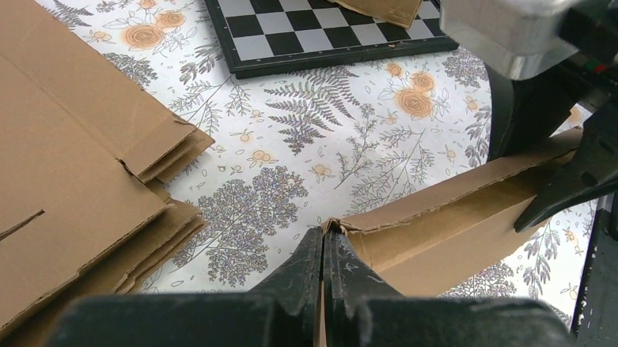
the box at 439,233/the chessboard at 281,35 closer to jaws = The box
